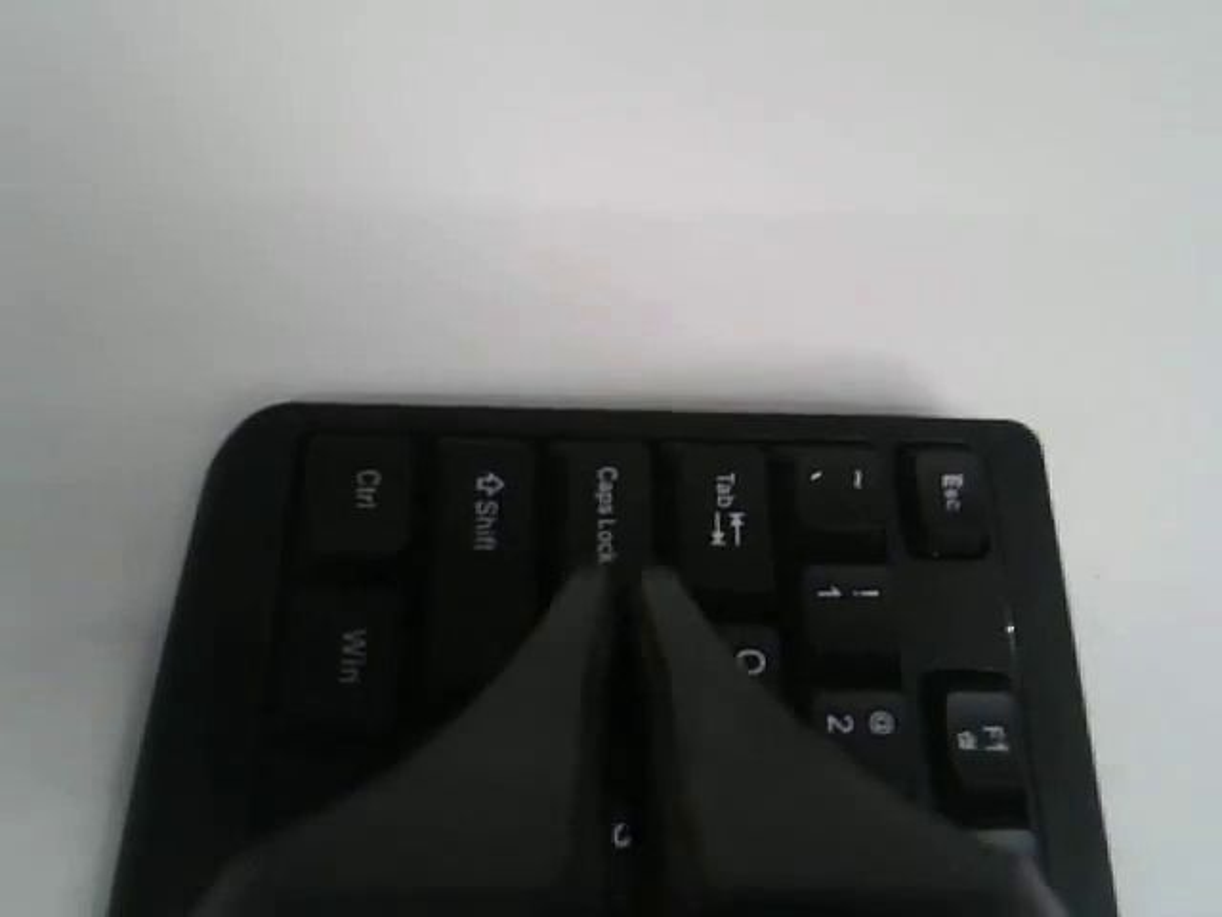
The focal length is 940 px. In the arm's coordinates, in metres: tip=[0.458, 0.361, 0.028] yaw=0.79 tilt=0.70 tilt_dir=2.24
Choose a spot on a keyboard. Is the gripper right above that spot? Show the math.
Keyboard: at (382, 518)
Where the gripper would land: (587, 699)
Offset right in the picture ~ -0.034 m
Offset up in the picture ~ 0.026 m
Picture right, in the arm's axes = (cos(yaw), sin(yaw)) = (cos(0.79), sin(0.79)) = (0.704, 0.710)
Picture up, in the arm's axes = (-sin(yaw), cos(yaw)) = (-0.710, 0.704)
Move = offset right * picture right + offset up * picture up = -0.034 * (0.704, 0.710) + 0.026 * (-0.710, 0.704) = (-0.042, -0.006) m
Goal = tip + move = (0.458, 0.361) + (-0.042, -0.006) = (0.416, 0.355) m
Distance to move = sqrt((-0.042)**2 + (-0.006)**2) = 0.042 m
Lined up (within 0.02 m)? 0.042 >= 0.02, so no
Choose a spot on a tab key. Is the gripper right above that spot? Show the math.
Tab key: at (722, 503)
Where the gripper would land: (587, 699)
Offset right in the picture ~ 0.019 m
Offset up in the picture ~ 0.030 m
Picture right, in the arm's axes = (cos(yaw), sin(yaw)) = (cos(0.79), sin(0.79)) = (0.704, 0.710)
Picture up, in the arm's axes = (-sin(yaw), cos(yaw)) = (-0.710, 0.704)
Move = offset right * picture right + offset up * picture up = 0.019 * (0.704, 0.710) + 0.030 * (-0.710, 0.704) = (-0.008, 0.035) m
Goal = tip + move = (0.458, 0.361) + (-0.008, 0.035) = (0.450, 0.396) m
Distance to move = sqrt((-0.008)**2 + 0.035**2) = 0.036 m
Lined up (within 0.02 m)? 0.036 >= 0.02, so no
